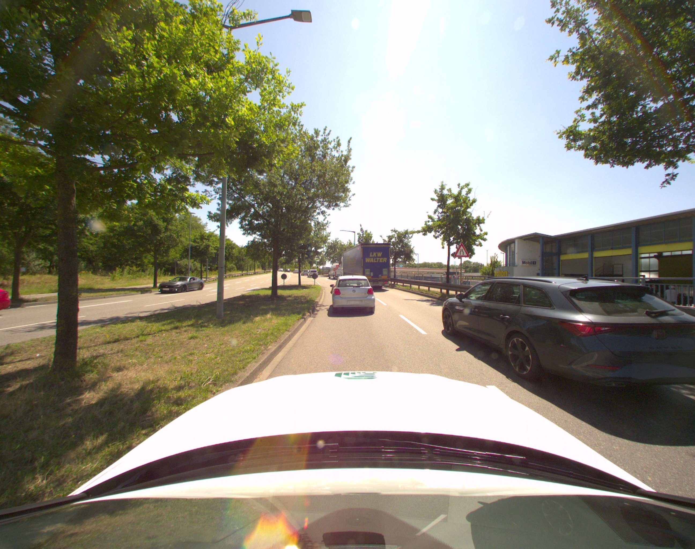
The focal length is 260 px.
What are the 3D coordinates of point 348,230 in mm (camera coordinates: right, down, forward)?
(-634, -7447, 46650)

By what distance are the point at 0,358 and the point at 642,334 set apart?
9.29m

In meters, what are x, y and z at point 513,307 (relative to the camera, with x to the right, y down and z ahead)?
(2.50, 0.53, 4.04)

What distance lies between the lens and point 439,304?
40.7 feet

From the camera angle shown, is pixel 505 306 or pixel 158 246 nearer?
pixel 505 306

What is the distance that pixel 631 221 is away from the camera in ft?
59.1

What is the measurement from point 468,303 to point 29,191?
26.3ft

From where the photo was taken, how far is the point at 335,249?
206 ft

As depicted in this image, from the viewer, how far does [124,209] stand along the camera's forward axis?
16.0 feet

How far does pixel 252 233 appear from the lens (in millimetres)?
12350

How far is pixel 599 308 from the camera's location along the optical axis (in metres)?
3.41

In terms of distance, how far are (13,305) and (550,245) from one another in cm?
3811

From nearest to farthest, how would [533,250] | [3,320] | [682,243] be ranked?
[3,320]
[682,243]
[533,250]

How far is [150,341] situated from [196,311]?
12.6ft

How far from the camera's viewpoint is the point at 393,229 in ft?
90.4

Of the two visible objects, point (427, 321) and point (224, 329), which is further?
point (427, 321)

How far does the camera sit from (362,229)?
40027 mm

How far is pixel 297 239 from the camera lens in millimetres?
15252

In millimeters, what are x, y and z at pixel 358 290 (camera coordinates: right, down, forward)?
(210, 653, 9632)

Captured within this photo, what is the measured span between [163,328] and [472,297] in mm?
7758

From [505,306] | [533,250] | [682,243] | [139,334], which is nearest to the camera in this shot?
[505,306]

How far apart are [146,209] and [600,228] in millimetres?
27948

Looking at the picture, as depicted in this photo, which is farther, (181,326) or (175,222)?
(175,222)
